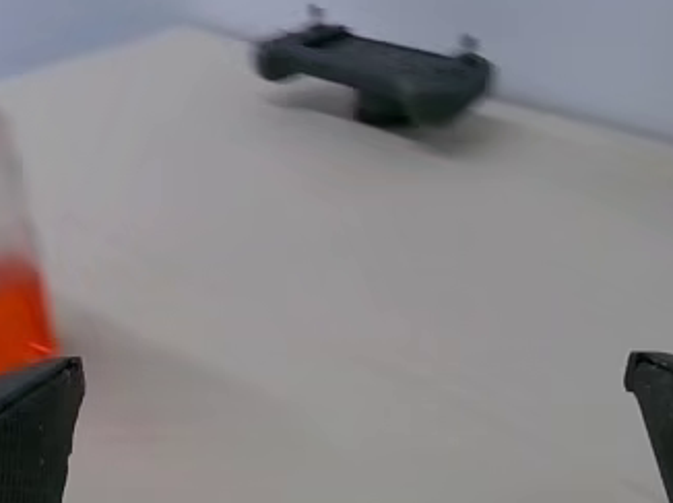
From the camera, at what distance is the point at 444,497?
0.322 meters

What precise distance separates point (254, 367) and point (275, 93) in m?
0.416

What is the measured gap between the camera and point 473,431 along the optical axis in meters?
0.357

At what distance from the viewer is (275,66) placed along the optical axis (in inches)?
27.86

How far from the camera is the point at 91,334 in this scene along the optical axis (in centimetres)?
41.7

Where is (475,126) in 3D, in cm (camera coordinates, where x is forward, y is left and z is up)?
(69.2, -11.5, 10.2)

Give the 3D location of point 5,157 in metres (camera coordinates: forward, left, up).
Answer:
(0.352, 0.146, 0.042)

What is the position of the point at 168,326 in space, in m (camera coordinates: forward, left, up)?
(0.426, 0.089, -0.040)

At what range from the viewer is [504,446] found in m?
0.349

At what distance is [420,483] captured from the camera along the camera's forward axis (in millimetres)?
329

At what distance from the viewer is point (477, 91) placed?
63.0cm

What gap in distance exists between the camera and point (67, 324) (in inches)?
16.81

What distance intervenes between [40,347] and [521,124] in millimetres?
456

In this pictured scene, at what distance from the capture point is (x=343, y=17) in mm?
820
